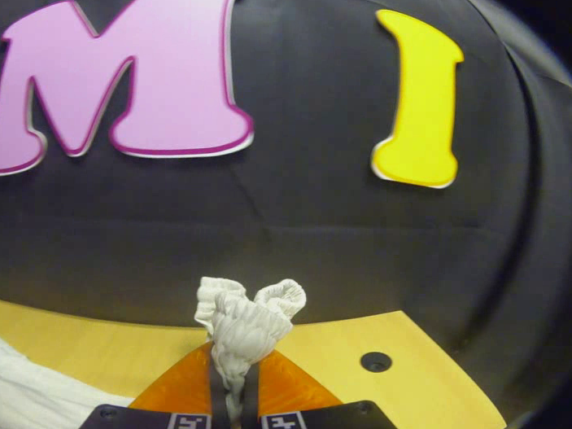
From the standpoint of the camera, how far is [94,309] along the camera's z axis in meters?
0.334

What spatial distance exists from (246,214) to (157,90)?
0.650 feet

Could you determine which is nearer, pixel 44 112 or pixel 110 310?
pixel 44 112

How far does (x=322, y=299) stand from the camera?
0.411m

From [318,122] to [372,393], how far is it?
0.400m

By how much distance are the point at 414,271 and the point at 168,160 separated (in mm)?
452

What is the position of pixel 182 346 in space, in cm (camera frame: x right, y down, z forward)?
(-15.1, 23.3, 33.2)

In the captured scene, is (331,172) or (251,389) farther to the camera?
(331,172)

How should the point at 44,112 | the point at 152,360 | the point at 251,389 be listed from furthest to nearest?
the point at 152,360 → the point at 44,112 → the point at 251,389

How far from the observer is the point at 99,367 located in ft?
0.783

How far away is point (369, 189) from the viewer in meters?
0.343

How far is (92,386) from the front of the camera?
0.199m

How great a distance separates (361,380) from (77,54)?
609 millimetres

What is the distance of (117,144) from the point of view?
240 mm

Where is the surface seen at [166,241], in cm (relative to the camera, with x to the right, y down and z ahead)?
(-15.3, 3.9, 30.9)

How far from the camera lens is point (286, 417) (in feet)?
0.191

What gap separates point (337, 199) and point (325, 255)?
96 millimetres

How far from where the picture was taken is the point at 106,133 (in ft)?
0.759

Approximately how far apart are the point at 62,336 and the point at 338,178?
1.718 feet

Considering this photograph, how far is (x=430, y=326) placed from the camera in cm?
50.9

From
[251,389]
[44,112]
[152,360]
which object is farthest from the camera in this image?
[152,360]

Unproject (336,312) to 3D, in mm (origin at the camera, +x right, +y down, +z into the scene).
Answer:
(98, 197, 435)
